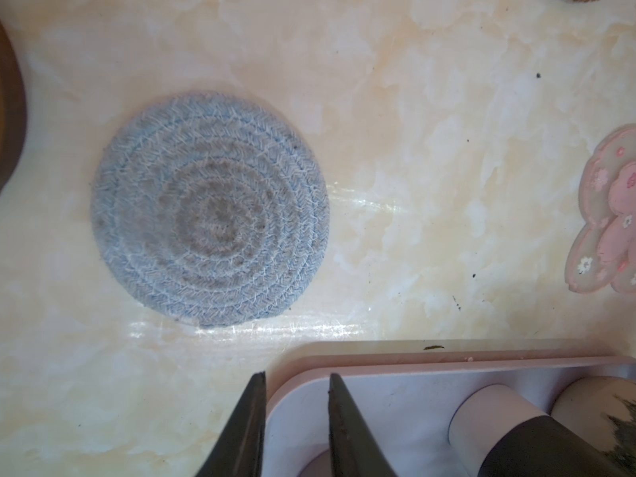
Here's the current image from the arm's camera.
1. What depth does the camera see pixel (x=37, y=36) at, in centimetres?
About 8.8 centimetres from the camera.
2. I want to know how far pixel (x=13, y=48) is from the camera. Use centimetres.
Somewhere near 8.7 centimetres.
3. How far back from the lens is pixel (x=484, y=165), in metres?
Estimated at 0.170 metres.
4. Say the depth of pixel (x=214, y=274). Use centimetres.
It's about 13.4 centimetres away.
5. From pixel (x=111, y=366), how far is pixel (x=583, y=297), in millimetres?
Roughly 346 millimetres in a straight line.
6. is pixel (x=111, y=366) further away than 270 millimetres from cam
no
